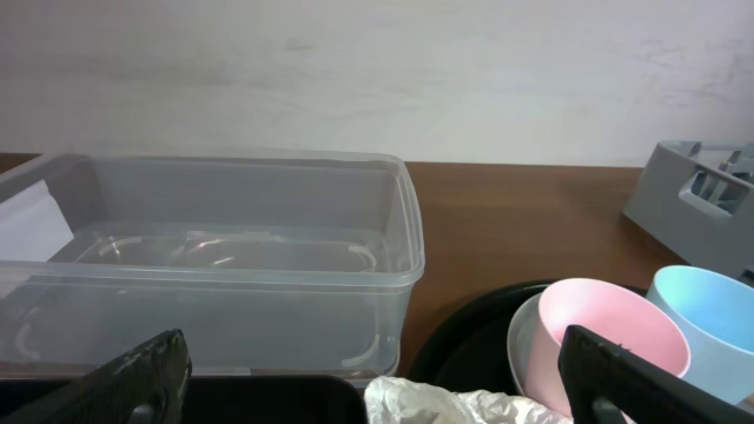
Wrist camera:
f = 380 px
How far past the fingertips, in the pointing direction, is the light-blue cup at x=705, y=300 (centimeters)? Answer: 14.0 centimeters
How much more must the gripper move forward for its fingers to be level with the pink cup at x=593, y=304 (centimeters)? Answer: 12.2 centimeters
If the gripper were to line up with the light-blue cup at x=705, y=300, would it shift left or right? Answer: Right
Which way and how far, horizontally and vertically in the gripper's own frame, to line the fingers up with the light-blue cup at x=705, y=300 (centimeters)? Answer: 22.9 centimeters to the right and 9.9 centimeters down
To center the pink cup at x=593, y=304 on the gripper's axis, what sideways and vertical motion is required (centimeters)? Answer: 13.8 centimeters to the right and 8.7 centimeters down
